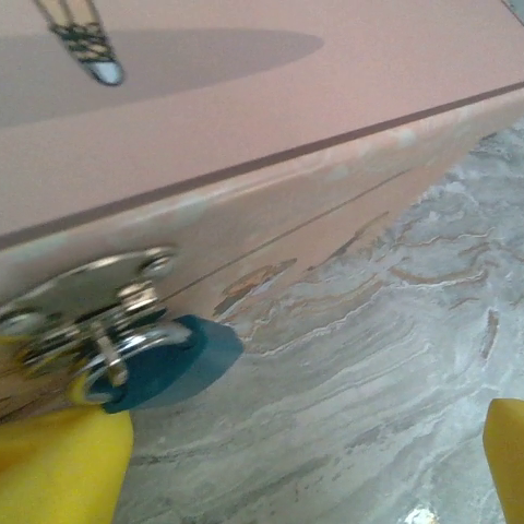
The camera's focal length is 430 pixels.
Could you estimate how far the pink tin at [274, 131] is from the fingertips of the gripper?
6.3 centimetres

